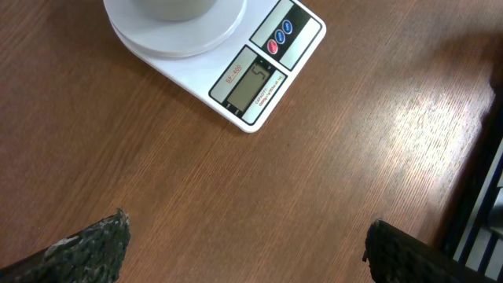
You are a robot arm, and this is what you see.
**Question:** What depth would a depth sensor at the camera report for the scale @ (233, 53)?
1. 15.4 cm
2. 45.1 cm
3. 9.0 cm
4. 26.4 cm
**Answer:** 4. 26.4 cm

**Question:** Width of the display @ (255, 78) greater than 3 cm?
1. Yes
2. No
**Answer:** 2. No

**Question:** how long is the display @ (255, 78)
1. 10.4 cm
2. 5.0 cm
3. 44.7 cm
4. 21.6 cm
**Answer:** 2. 5.0 cm

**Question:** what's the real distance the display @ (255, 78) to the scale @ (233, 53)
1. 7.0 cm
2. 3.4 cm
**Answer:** 2. 3.4 cm

